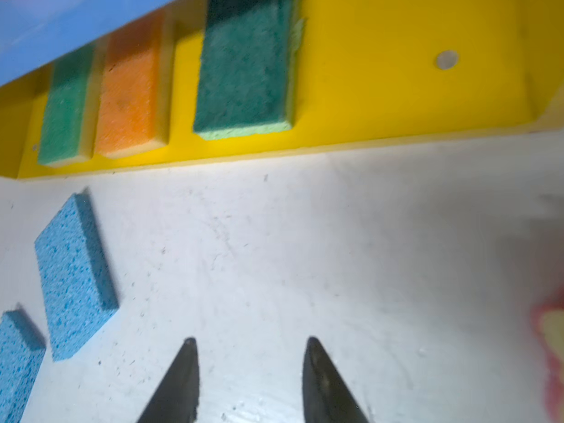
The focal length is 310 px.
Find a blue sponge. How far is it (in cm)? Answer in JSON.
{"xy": [74, 273], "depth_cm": 27.6}
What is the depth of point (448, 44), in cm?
15.5
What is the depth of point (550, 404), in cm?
12.0
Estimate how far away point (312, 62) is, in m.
0.193
